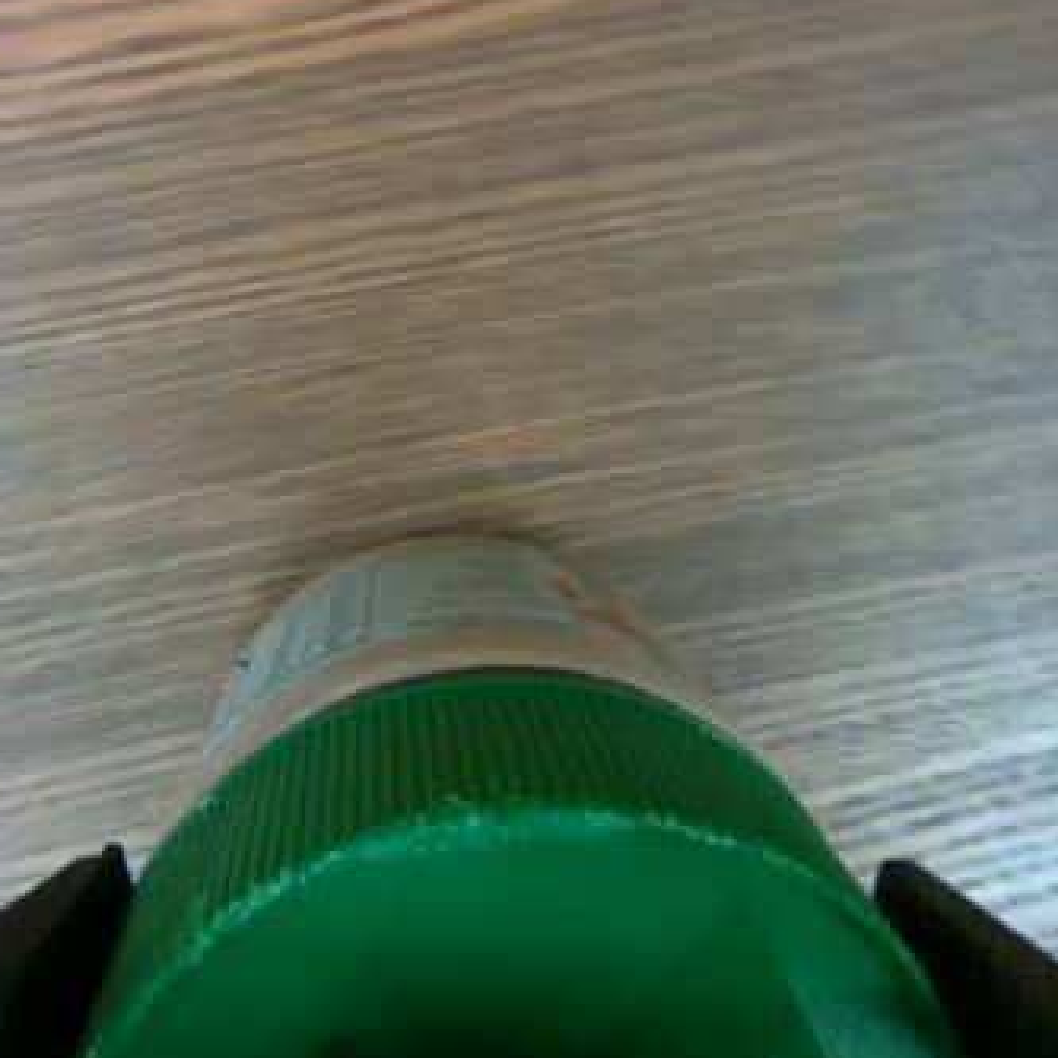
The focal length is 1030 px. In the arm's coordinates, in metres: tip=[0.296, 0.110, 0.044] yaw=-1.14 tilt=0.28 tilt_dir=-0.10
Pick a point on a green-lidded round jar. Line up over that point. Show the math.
Green-lidded round jar: at (497, 897)
Spot straight below the gripper: (442, 700)
Gap right in the picture ≈ -0.004 m
Gap up in the picture ≈ 0.017 m (measured in the arm's xy plane; from this camera angle, the point appears below the landing spot)
Picture right, in the arm's axes = (cos(yaw), sin(yaw)) = (cos(-1.14), sin(-1.14)) = (0.418, -0.909)
Picture up, in the arm's axes = (-sin(yaw), cos(yaw)) = (0.909, 0.418)
Move = gap right * picture right + gap up * picture up = -0.004 * (0.418, -0.909) + 0.017 * (0.909, 0.418) = (0.014, 0.011) m
New position = tip + move = (0.296, 0.110) + (0.014, 0.011) = (0.310, 0.121) m
Length of the move = sqrt(0.014^2 + 0.011^2) = 0.018 m
Lined up before the move (within 0.02 m)? 0.018 < 0.02, so yes
